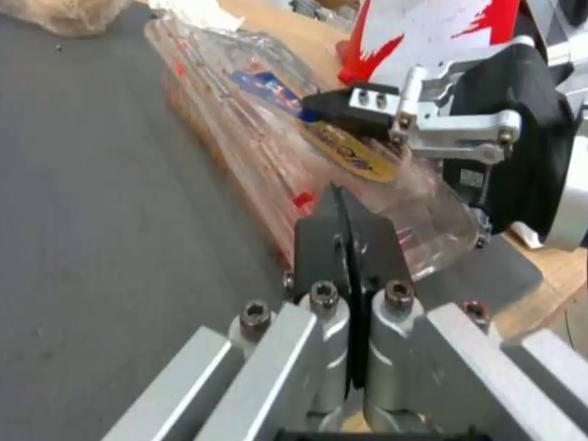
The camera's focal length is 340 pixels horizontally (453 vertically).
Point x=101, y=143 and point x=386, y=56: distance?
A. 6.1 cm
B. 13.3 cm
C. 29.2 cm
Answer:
C
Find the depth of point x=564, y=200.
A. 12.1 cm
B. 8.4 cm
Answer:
A
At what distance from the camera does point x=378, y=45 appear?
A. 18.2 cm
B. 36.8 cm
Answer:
B
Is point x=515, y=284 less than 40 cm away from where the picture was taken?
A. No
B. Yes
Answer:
B
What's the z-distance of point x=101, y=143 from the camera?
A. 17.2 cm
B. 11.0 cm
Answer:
A
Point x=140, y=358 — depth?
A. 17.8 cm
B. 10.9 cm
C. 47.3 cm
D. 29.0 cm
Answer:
B
